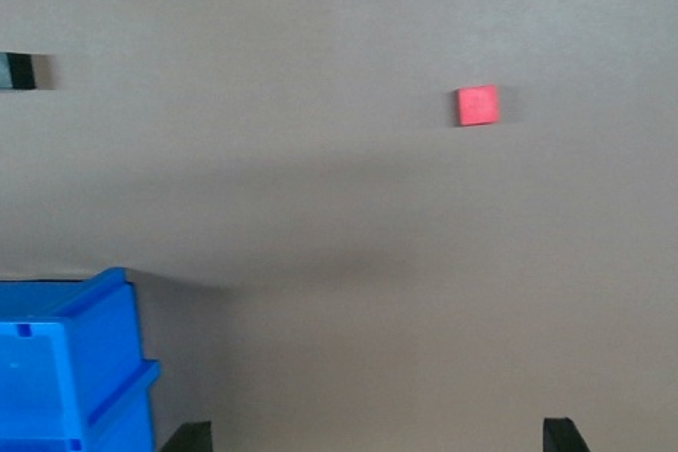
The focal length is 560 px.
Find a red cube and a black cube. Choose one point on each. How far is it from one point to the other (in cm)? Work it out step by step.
Red cube: pixel (476, 105), depth ≈ 54.7 cm
Black cube: pixel (3, 70), depth ≈ 55.2 cm
Gap across the image ≈ 47.0 cm
Depth gap = 55.2 − 54.7 = 0.5 cm
Distance = √(gap across the image² + depth gap²) = √(47.0² + 0.5²) = 47.0 cm
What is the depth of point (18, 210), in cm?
62.4
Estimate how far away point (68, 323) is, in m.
0.50
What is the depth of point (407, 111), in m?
0.57
